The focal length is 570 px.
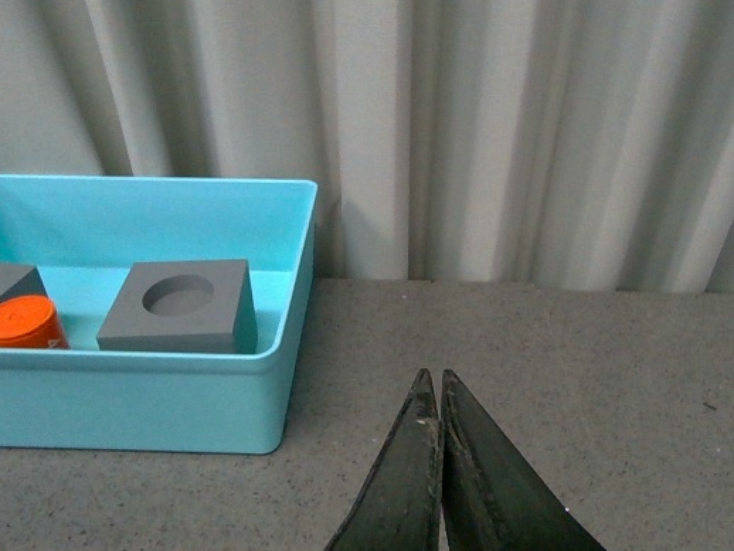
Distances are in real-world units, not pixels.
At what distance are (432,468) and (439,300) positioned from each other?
1.537 ft

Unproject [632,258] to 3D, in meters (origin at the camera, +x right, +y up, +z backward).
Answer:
(0.271, 0.017, -0.569)

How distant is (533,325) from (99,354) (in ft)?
1.17

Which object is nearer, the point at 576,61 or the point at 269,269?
the point at 576,61

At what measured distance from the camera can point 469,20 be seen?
0.45 m

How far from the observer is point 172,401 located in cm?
35.8

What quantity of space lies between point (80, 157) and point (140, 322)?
0.758 ft

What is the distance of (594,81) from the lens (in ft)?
1.60

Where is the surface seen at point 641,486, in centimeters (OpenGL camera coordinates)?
(18.2, -14.0, -37.3)

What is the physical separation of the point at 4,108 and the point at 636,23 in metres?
0.54

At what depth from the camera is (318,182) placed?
0.56 meters

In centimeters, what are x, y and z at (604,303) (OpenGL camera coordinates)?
(22.8, -2.7, -53.8)

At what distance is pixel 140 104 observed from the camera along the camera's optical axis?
1.625 ft

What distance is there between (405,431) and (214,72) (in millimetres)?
464

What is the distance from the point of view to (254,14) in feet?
1.49

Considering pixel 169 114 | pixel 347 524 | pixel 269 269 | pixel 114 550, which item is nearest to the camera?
pixel 347 524

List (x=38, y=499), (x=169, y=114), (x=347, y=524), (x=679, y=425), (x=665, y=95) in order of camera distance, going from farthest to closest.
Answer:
(x=169, y=114) → (x=665, y=95) → (x=679, y=425) → (x=38, y=499) → (x=347, y=524)

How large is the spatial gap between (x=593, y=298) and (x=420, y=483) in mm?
521

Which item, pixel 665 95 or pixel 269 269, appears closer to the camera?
pixel 665 95

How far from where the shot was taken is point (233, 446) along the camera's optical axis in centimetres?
38.6

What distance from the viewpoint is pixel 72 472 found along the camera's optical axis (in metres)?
0.38

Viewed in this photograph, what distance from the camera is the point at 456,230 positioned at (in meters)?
0.57

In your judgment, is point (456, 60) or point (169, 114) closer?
point (456, 60)
